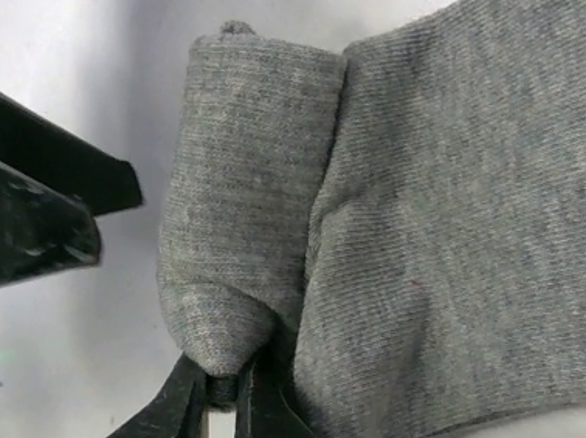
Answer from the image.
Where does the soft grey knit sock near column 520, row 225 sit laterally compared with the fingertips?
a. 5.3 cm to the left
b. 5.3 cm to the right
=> b
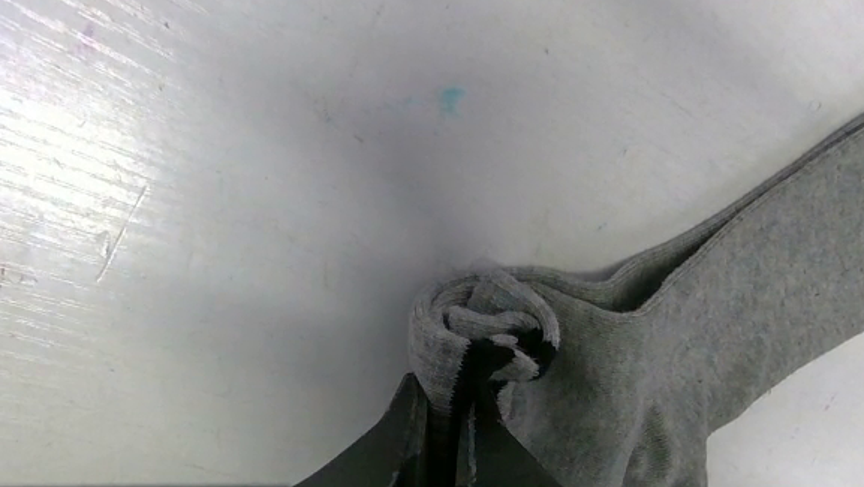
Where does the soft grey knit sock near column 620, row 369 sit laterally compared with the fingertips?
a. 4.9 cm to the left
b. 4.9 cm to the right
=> b
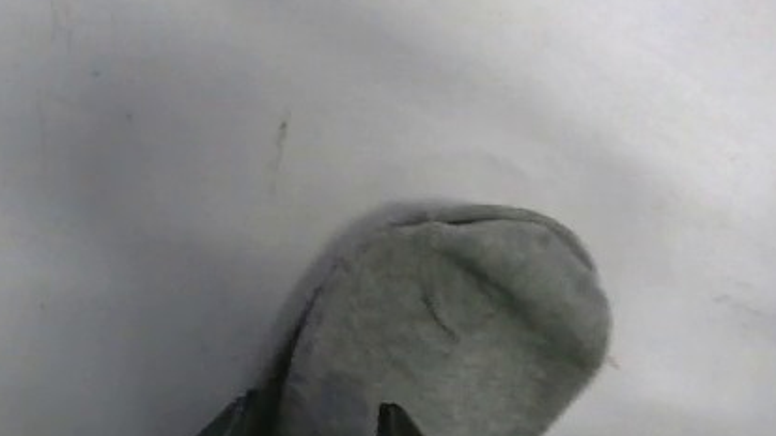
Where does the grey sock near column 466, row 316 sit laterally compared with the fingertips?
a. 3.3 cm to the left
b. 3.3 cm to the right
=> b
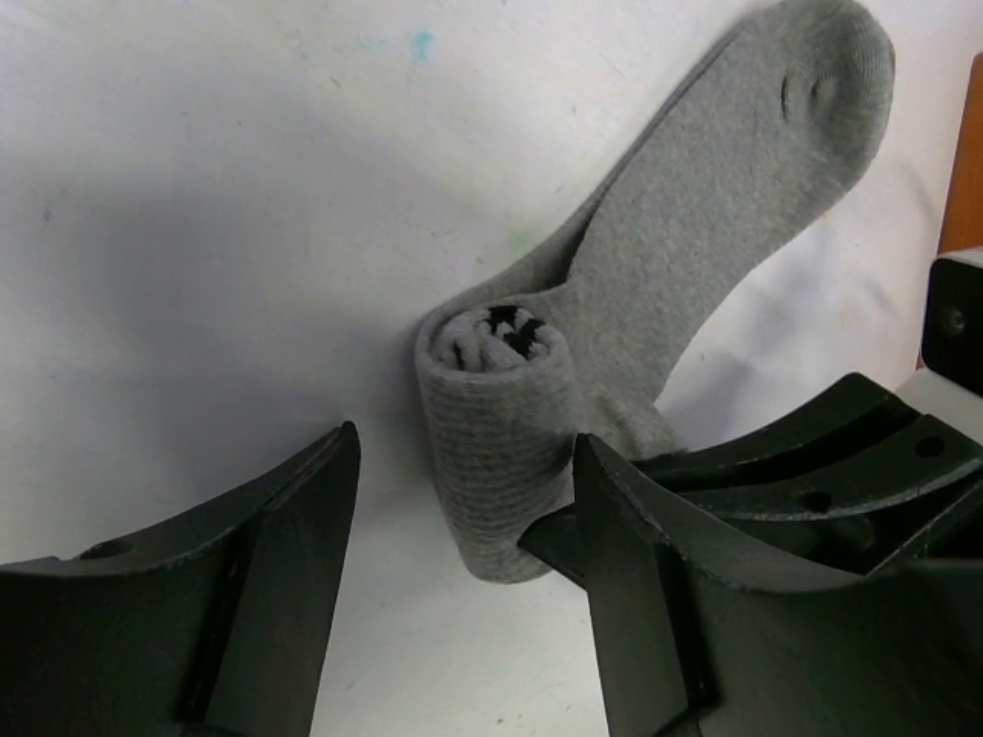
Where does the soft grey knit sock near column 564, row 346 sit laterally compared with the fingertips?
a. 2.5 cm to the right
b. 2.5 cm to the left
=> a
